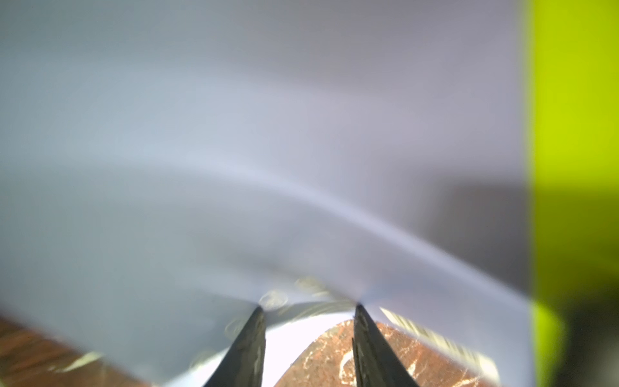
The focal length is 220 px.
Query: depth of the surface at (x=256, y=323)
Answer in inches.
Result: around 3.2 in
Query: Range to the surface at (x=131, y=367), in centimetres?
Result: around 8.6 cm
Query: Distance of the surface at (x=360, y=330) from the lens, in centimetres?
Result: around 8.0 cm
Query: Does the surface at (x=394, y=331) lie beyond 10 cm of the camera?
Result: yes
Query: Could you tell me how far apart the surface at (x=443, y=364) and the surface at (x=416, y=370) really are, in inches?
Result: around 1.3 in
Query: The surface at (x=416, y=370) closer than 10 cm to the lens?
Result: no
